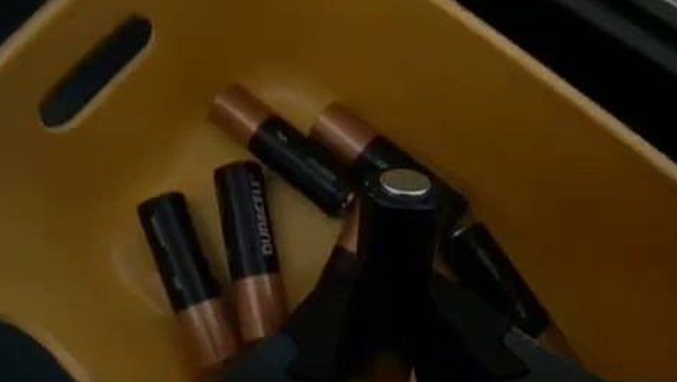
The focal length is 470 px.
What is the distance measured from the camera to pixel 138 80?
0.12 m

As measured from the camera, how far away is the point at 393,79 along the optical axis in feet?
0.38

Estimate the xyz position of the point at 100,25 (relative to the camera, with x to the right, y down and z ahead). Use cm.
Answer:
(-5.1, -3.5, 9.9)

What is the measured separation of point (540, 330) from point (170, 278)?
3.89 inches

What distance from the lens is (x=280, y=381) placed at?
58 millimetres

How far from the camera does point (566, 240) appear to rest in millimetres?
115

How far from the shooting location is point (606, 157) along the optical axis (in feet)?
0.31

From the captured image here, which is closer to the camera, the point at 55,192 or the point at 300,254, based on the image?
the point at 55,192

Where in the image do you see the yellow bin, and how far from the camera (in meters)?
(554, 191), 0.108 meters

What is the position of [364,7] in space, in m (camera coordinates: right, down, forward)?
(0.006, -0.041, 0.107)

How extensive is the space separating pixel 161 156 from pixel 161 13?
0.04m

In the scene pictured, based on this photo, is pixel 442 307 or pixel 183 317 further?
pixel 183 317

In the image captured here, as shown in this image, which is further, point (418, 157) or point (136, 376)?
point (418, 157)

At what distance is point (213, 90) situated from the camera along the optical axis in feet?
0.46

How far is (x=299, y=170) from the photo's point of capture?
0.13 metres

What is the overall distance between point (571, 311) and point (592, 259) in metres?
0.02

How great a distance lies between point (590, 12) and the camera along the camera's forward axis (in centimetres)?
14.5
